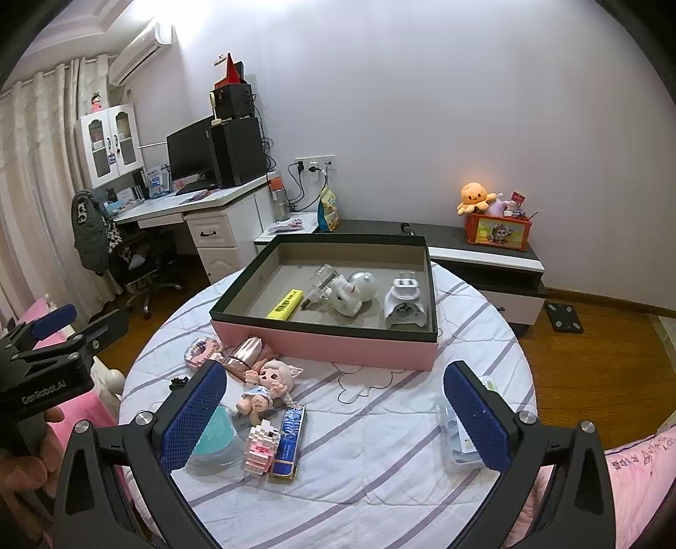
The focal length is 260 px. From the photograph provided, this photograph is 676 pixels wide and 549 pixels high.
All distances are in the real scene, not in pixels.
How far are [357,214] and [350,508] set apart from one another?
4.882 feet

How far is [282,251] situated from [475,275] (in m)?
0.960

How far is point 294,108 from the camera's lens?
4.008 ft

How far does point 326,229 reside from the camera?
55.21 inches

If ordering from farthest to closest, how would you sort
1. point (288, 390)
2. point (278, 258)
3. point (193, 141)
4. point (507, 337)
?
1. point (193, 141)
2. point (278, 258)
3. point (507, 337)
4. point (288, 390)

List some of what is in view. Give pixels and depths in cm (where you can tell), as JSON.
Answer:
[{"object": "clear plastic packet", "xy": [459, 439]}, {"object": "blue harmonica-like bar", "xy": [290, 439], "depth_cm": 21.6}]

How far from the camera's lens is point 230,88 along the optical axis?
0.977 metres

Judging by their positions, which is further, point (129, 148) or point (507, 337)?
point (129, 148)

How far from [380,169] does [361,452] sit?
4.537 feet

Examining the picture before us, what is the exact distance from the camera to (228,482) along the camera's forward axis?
184mm

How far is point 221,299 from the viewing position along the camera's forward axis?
0.342 m

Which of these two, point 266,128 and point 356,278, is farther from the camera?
point 266,128

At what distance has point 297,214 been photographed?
1.571 metres

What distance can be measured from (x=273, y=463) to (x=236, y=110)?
4.879 ft

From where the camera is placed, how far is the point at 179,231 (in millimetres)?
2062

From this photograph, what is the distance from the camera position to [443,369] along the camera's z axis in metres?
0.273

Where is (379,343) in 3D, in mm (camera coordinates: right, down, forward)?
(49, 57, 270)

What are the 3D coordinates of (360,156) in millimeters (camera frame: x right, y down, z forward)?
(151, -733, 1296)
